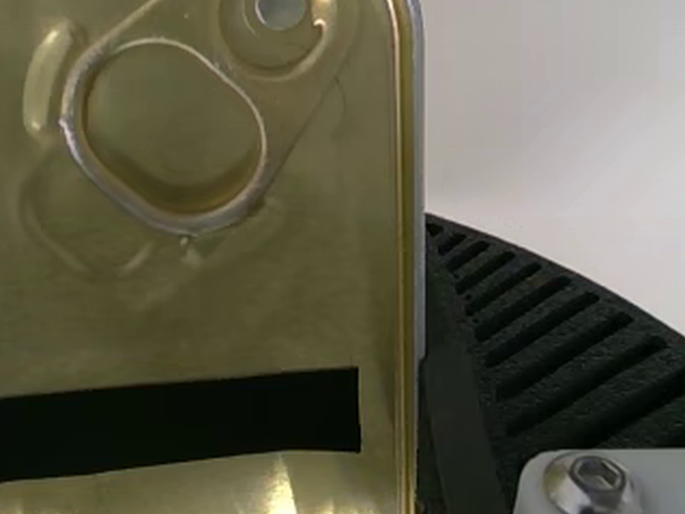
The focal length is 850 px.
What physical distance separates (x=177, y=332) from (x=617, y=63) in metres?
0.166

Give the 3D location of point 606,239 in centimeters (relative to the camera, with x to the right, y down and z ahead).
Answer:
(6.7, -0.5, 22.6)

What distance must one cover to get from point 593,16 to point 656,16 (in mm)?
16

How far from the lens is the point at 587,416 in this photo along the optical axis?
0.081 m

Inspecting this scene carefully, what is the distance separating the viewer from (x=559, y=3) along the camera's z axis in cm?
21.0

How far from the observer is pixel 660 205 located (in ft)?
0.742

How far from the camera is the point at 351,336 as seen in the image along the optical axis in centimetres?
8.9

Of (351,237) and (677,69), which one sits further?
(677,69)

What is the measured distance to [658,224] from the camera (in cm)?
22.7

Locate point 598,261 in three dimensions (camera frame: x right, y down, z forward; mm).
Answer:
(65, 1, 227)

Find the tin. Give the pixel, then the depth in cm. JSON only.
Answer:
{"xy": [159, 312], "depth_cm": 8.5}

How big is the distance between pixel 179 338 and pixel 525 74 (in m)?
0.151

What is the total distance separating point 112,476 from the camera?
0.287ft

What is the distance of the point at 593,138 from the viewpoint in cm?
21.9

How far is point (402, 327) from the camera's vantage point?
3.54 inches

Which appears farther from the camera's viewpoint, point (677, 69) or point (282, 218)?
point (677, 69)

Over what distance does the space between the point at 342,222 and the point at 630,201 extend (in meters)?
0.157
